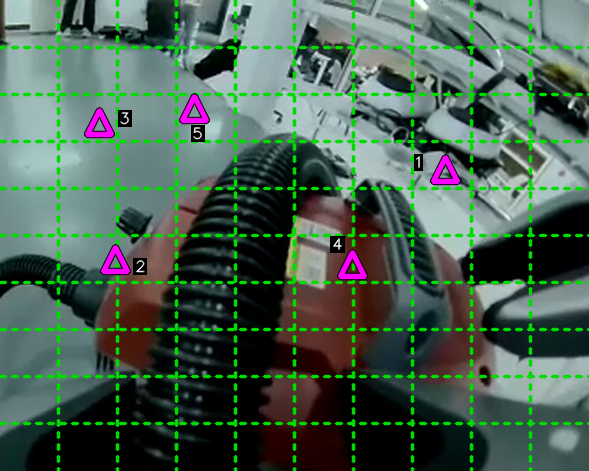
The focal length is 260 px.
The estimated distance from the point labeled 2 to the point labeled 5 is 49.4 inches.
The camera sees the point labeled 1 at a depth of 35.8 inches.
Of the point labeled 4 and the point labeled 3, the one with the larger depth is the point labeled 3.
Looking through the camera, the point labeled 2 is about 21.7 inches away.
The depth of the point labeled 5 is 57.5 inches.
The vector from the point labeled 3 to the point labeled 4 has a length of 51.8 inches.
